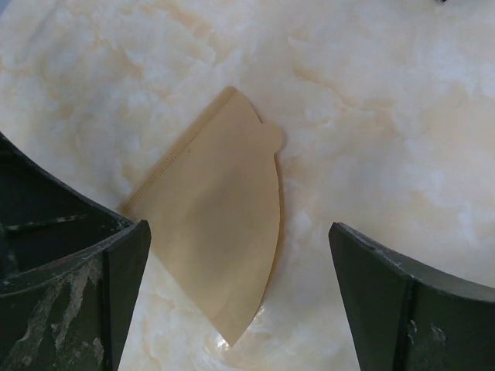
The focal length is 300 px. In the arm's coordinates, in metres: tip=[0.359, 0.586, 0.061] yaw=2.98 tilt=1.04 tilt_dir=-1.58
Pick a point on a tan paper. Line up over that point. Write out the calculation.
Tan paper: at (209, 201)
Where the gripper would land: (256, 230)
Error right in the image ≈ -0.030 m
Error up in the image ≈ 0.017 m
Image right, in the arm's axes = (cos(yaw), sin(yaw)) = (cos(2.98), sin(2.98)) = (-0.987, 0.161)
Image up, in the arm's axes = (-sin(yaw), cos(yaw)) = (-0.161, -0.987)
Move = error right × image right + error up × image up = -0.030 × (-0.987, 0.161) + 0.017 × (-0.161, -0.987) = (0.027, -0.022) m
Target = tip + move = (0.359, 0.586) + (0.027, -0.022) = (0.386, 0.564) m
Distance to move = √(0.027² + (-0.022)²) = 0.035 m
Lined up already (within 0.02 m)? 0.035 ≥ 0.02, so no
